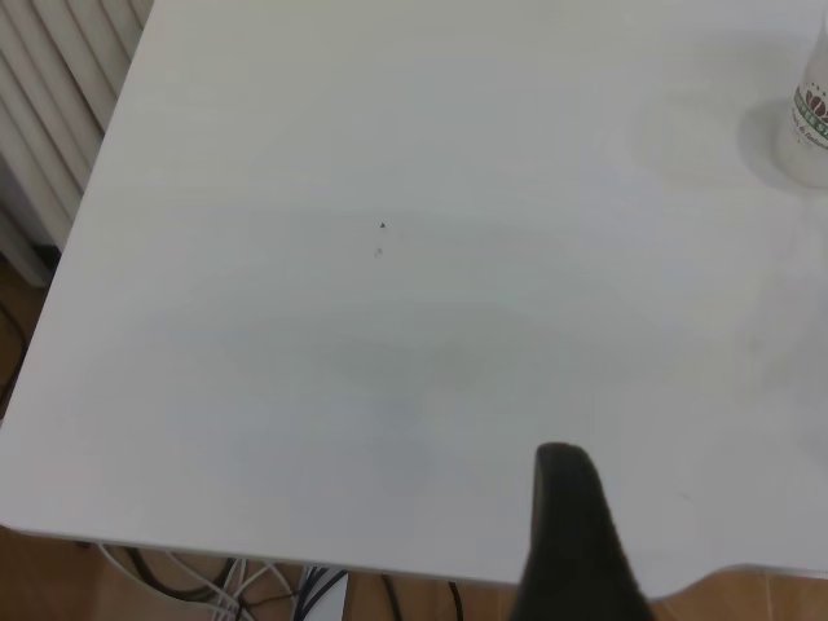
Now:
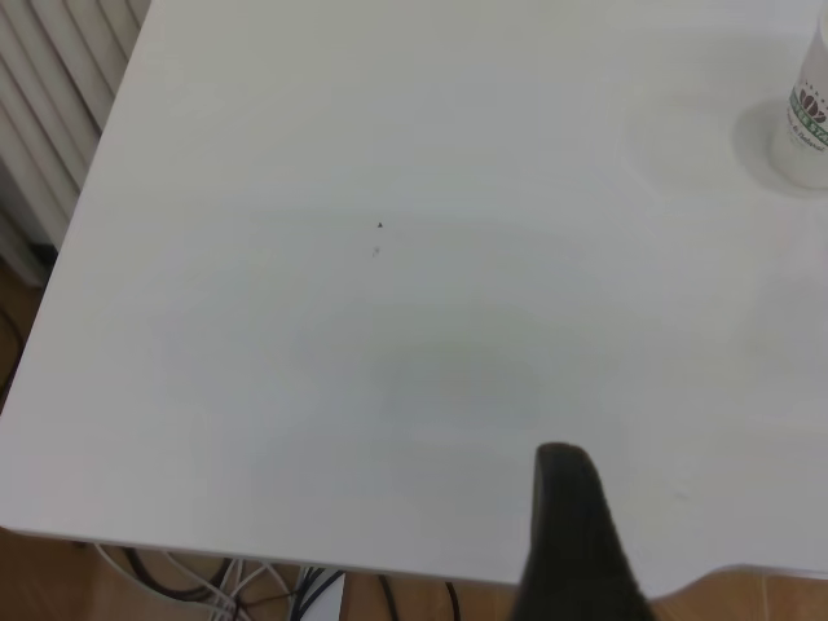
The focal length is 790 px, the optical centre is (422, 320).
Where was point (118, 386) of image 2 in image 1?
[119, 386]
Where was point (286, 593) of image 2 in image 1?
[289, 593]
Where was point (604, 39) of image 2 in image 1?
[607, 38]
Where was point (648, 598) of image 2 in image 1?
[649, 598]
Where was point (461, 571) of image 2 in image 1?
[462, 571]
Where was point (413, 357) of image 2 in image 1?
[414, 358]
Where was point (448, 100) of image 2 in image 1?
[450, 99]
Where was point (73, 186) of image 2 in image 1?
[75, 187]
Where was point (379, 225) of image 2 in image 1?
[381, 225]
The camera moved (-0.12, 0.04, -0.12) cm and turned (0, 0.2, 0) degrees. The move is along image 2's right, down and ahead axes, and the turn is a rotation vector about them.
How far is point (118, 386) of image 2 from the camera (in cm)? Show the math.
Match in image 1: (119, 386)
Lens distortion: small
With the camera's turn undone = (119, 386) rotated by (0, -0.2, 0) degrees = (116, 386)
Parallax in x = 116 - 118 = -2 px, too small to triangulate
Depth ~ 49.1 cm
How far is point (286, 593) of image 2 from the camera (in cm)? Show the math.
Match in image 1: (289, 593)
Lens distortion: small
With the camera's turn undone = (289, 593) rotated by (0, -0.2, 0) degrees = (286, 593)
Parallax in x = 286 - 286 = 0 px, too small to triangulate
Depth ~ 114.2 cm
